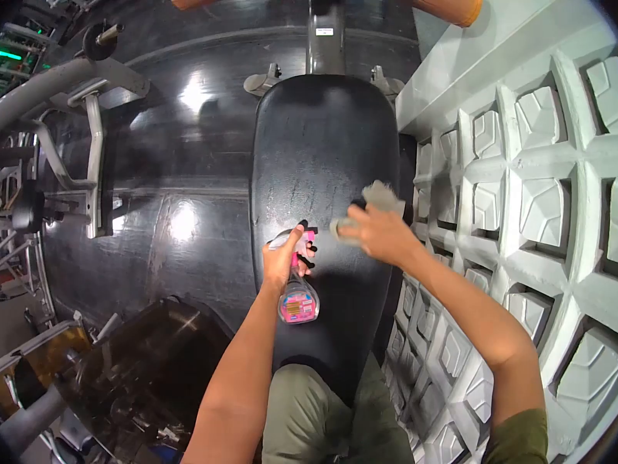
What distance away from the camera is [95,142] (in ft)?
2.87

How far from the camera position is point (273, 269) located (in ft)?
1.32

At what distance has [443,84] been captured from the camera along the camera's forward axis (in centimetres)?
47.6

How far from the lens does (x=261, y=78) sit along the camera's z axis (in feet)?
2.86

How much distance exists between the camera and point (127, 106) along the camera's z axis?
941 mm

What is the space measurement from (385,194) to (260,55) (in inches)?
39.34

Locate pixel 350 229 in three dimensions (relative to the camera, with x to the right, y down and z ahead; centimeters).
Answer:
(7.2, -0.4, 41.1)

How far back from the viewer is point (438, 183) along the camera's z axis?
2.355 feet

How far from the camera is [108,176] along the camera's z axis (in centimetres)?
98.2

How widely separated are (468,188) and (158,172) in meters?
1.28

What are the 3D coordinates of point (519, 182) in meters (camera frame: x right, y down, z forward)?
(0.427, -0.101, 0.333)

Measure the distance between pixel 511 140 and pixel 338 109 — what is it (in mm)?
382

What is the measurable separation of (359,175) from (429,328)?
0.61 meters

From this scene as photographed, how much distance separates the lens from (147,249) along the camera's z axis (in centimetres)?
103.5

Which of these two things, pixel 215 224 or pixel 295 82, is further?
pixel 215 224

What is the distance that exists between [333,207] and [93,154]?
1.40 metres

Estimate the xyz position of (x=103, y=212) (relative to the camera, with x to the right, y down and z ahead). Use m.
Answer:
(-1.212, -0.119, 1.013)

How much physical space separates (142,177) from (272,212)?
97.7 centimetres

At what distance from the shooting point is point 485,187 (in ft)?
1.52
